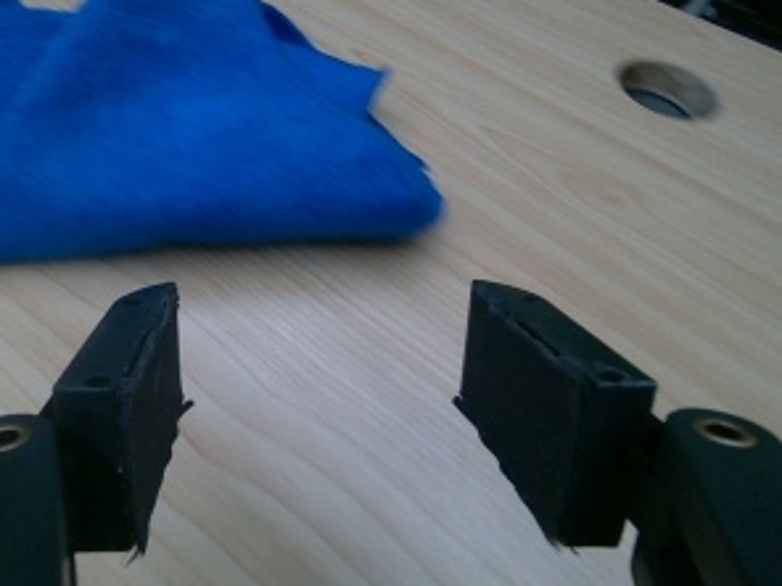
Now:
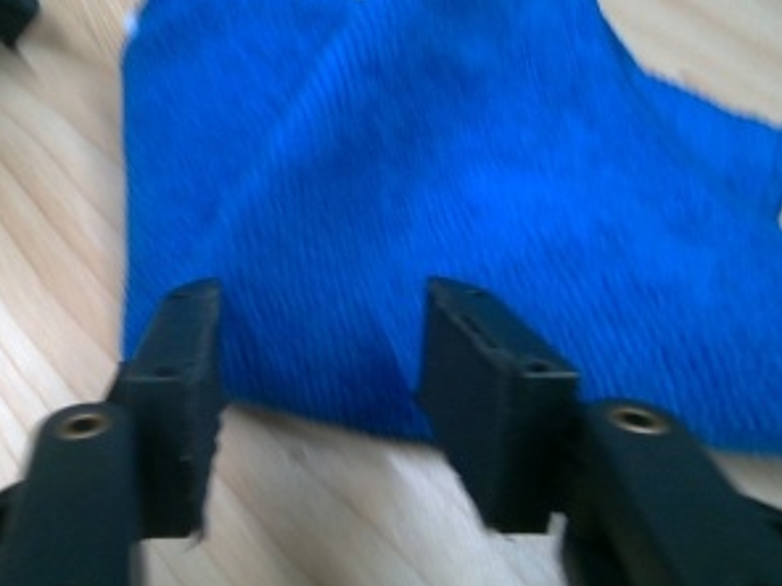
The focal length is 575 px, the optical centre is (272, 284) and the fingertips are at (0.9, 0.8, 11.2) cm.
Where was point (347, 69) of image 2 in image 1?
[66, 48]
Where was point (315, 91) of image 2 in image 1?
[45, 63]
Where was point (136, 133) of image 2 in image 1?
out of view
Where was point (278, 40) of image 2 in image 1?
[29, 43]
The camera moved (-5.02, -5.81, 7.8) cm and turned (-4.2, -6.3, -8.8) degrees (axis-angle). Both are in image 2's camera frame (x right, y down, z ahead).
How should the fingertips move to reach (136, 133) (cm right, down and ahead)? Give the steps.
Match in image 1: out of view, so can't triangulate
Estimated depth ~ 14.4 cm
Right of the camera = (x - centre x) * depth / focal length = (136 - 272) * 14.4 / 575 = -3.4 cm
Down from the camera = (y - centre y) * depth / focal length = (133 - 284) * 14.4 / 575 = -3.8 cm
From the fingertips = (right, down, depth) - fingertips = (-3.4, -3.8, 14.4) - (0.9, 0.8, 11.2) = (-4.3, -4.6, 3.2) cm
Between the fingers? no
